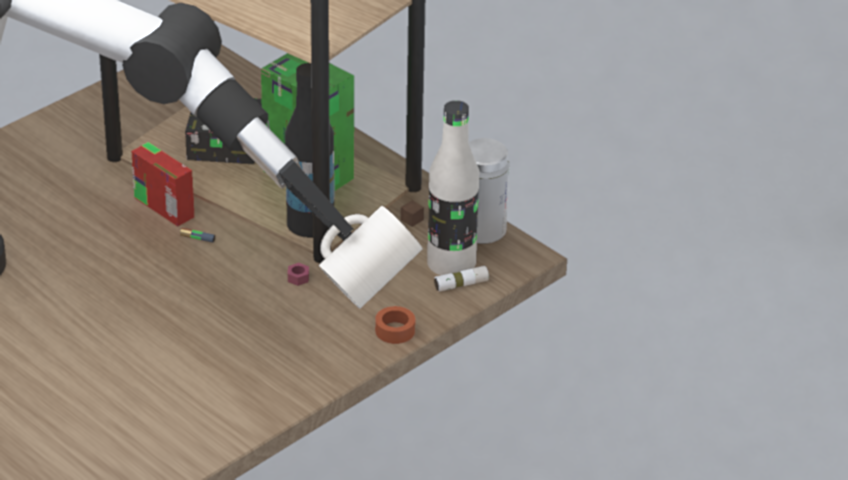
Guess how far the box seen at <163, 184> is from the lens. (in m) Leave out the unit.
3.0
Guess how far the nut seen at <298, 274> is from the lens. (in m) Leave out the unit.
3.0
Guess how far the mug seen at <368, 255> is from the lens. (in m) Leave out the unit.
2.7
